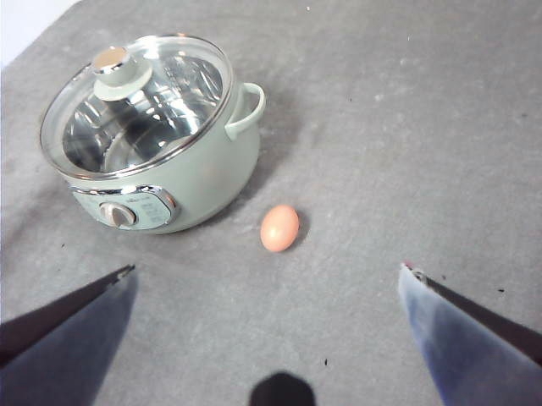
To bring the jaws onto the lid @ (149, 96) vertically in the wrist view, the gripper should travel eighteen millimetres up.
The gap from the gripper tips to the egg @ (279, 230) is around two hundred ninety-three millimetres.
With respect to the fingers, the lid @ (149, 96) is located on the left.
